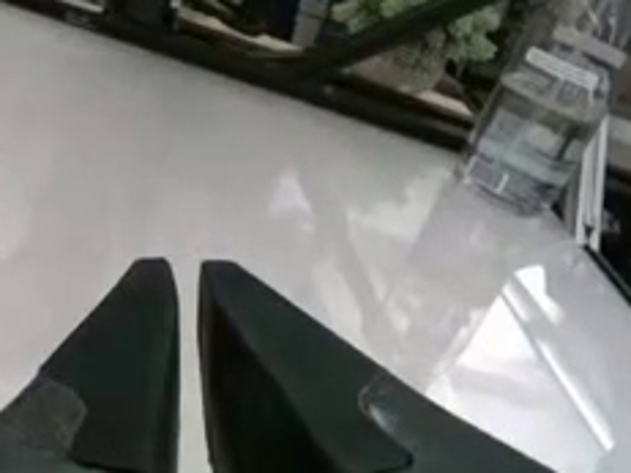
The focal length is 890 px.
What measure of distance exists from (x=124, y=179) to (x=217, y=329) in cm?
43.5

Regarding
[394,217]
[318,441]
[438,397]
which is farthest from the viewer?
[394,217]

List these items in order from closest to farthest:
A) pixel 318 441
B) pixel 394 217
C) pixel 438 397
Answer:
pixel 318 441, pixel 438 397, pixel 394 217

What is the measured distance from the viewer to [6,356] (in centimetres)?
33.7

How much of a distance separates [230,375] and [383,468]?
1.08 inches

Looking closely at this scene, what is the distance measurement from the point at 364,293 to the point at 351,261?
0.035m

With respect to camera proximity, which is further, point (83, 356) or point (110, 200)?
point (110, 200)

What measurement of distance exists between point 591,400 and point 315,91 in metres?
0.380

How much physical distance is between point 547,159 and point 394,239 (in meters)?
0.232

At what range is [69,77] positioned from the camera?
61.3 cm

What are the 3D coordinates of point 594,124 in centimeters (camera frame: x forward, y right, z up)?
(77.0, 21.5, 9.2)

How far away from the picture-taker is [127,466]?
61mm

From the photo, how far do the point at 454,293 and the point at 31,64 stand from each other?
12.82 inches

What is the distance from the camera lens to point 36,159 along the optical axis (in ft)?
1.599

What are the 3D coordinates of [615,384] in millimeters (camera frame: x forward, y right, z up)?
(551, 160, -80)

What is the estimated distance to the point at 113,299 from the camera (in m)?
0.093

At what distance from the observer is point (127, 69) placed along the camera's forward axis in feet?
2.227

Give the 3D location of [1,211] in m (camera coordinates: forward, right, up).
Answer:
(0.422, -0.156, 0.011)

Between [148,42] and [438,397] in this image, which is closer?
[438,397]

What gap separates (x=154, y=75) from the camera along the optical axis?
0.690m

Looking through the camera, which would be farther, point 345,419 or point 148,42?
point 148,42

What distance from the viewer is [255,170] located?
1.983ft

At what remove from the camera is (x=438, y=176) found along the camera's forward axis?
0.756 metres
